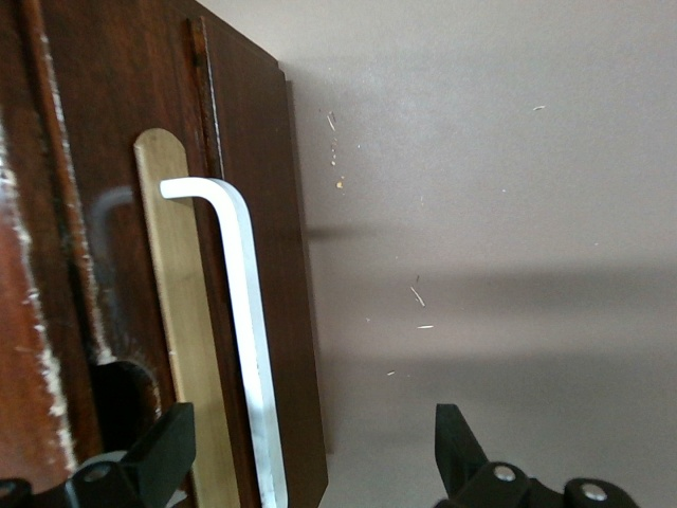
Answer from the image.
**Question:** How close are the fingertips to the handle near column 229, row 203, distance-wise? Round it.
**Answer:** 9 centimetres.

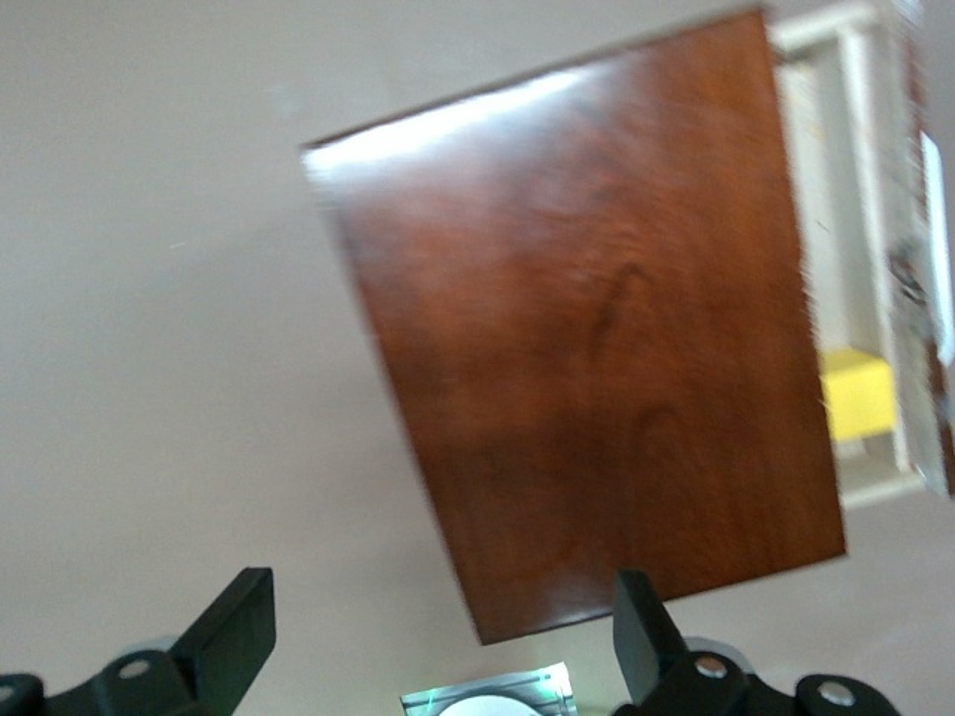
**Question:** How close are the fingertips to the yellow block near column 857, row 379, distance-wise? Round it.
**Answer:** 36 centimetres.

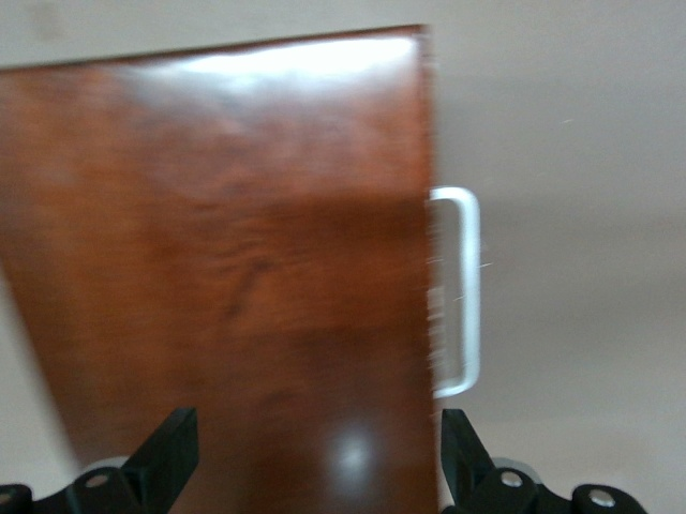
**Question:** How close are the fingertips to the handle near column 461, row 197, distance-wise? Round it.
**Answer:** 33 centimetres.

